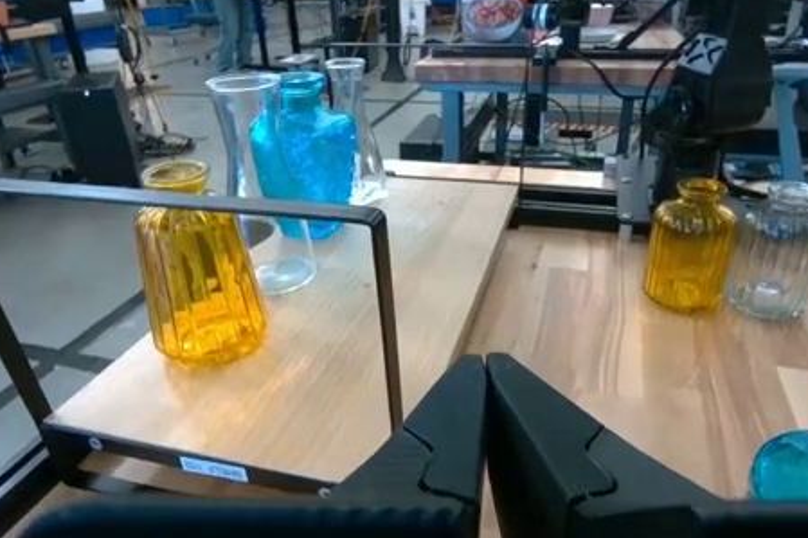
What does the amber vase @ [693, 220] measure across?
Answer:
6.1 cm
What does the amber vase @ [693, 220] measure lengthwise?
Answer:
Approximately 10.4 cm.
